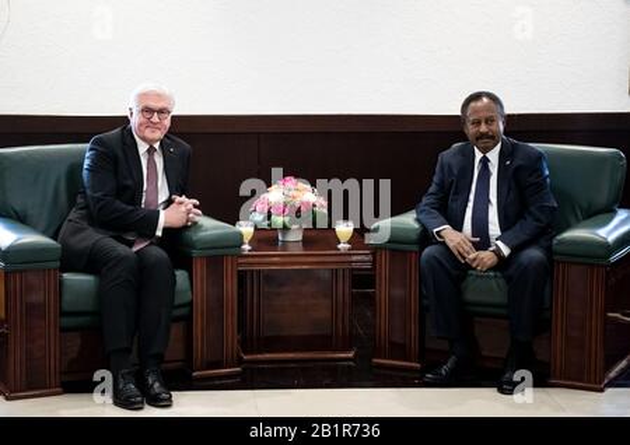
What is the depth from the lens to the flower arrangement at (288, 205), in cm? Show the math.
Edges: (252, 204), (327, 204)
Real size across the line of sight ~ 34.2 cm
Size in the image = 327 - 252 = 75 px
Focal length ~ 1070 px
Distance from the camera = focal length * real size / size in the image = 1070 * 34.2 / 75 = 487.9 cm
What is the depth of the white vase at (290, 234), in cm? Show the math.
Edges: (277, 233), (303, 233)
Real size across the line of sight ~ 11.9 cm
Size in the image = 303 - 277 = 26 px
Distance from the camera = focal length * real size / size in the image = 1070 * 11.9 / 26 = 489.7 cm
